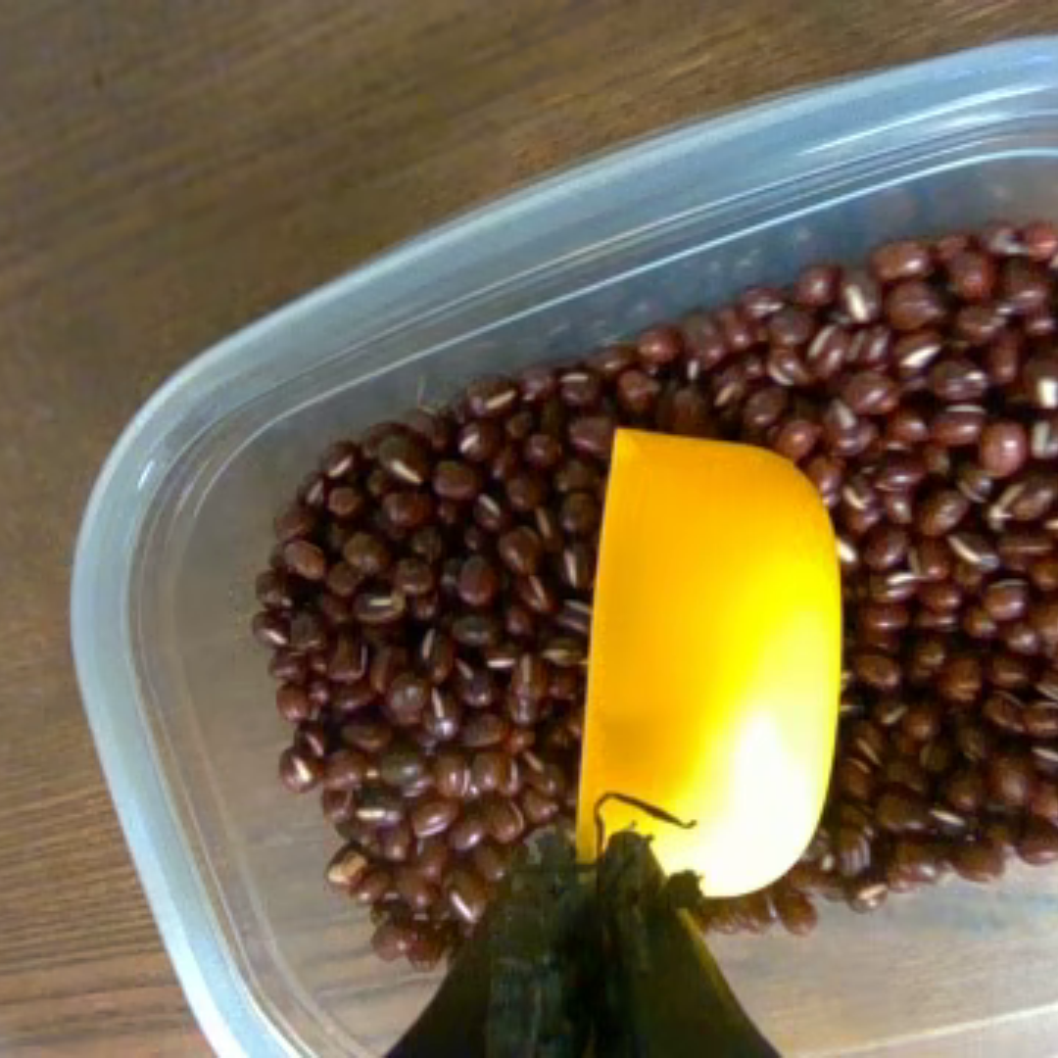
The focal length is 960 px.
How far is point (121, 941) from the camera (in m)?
0.212
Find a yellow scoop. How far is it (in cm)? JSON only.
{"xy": [712, 671], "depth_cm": 10.7}
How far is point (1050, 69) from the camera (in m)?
0.156
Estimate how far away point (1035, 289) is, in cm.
12.4
